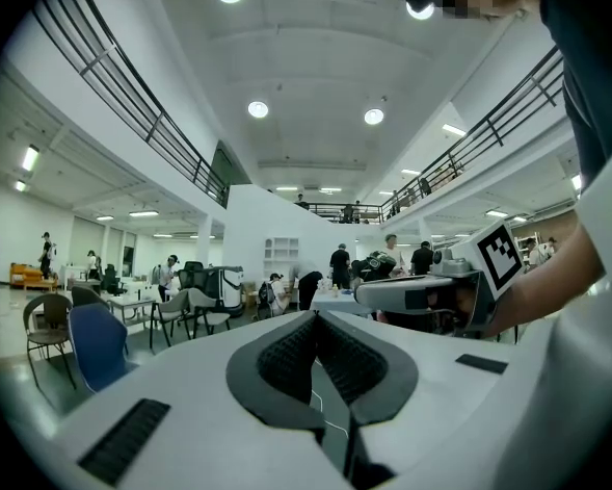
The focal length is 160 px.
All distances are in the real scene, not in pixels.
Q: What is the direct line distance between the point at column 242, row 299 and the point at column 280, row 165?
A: It's about 668.7 centimetres.
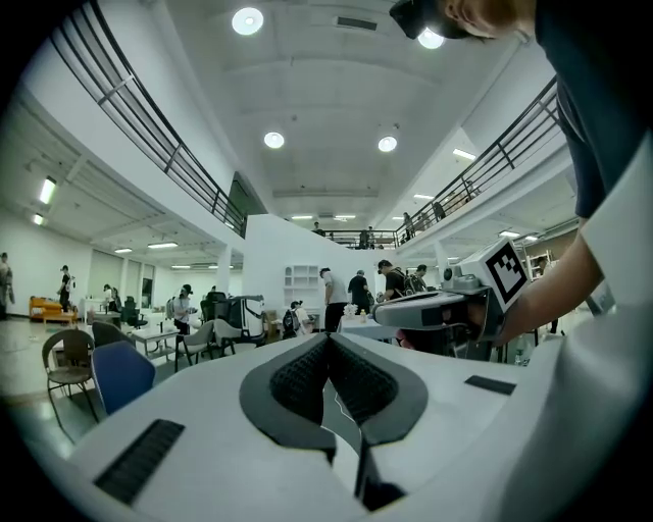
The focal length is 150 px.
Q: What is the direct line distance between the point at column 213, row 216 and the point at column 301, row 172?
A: It's about 456.7 centimetres.
